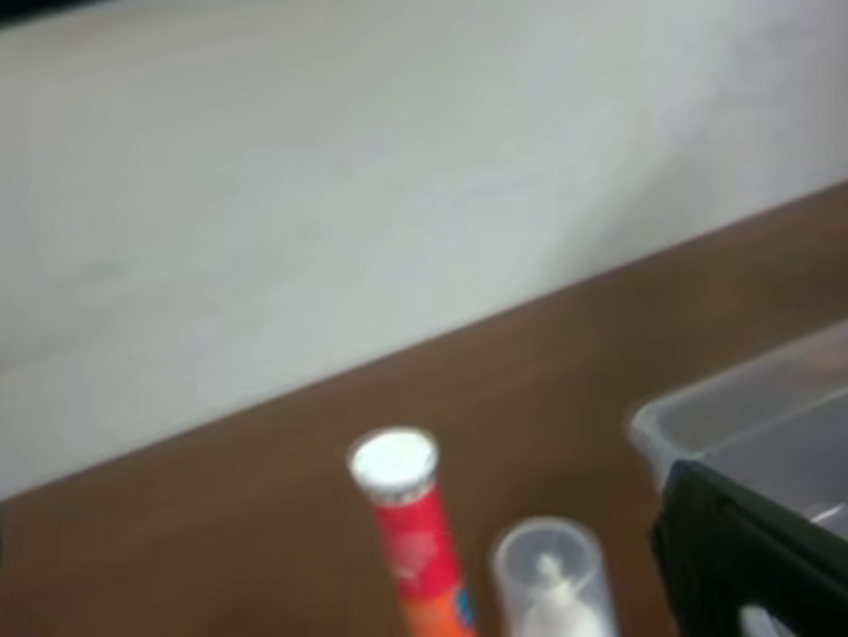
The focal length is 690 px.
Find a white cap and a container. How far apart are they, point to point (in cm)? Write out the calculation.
White cap: pixel (395, 456), depth: about 27.7 cm
Container: pixel (825, 425), depth: about 34.5 cm
Difference across the image: about 22.6 cm
Depth difference = 34.5 - 27.7 = 6.8 cm
Distance = sqrt(difference across the image^2 + depth difference^2) = sqrt(22.6^2 + 6.8^2) = 23.6 cm
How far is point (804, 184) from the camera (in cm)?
77.0
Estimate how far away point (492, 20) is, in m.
0.645
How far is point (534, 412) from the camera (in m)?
0.521
